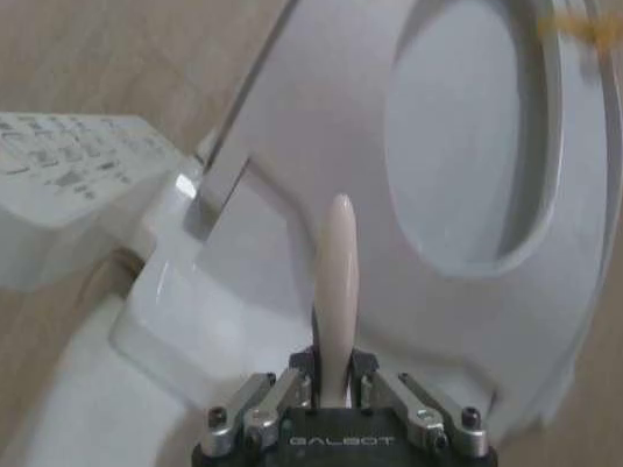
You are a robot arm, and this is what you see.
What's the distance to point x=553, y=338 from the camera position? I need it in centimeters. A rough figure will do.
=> 37 cm from the camera.
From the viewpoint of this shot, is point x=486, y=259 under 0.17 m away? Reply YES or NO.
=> NO
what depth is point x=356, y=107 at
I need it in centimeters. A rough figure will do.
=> 32 cm, roughly.
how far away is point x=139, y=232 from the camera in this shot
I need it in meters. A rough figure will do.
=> 0.30 m, roughly.
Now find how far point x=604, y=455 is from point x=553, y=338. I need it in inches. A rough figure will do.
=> 14 in
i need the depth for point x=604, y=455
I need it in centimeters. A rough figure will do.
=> About 57 cm.
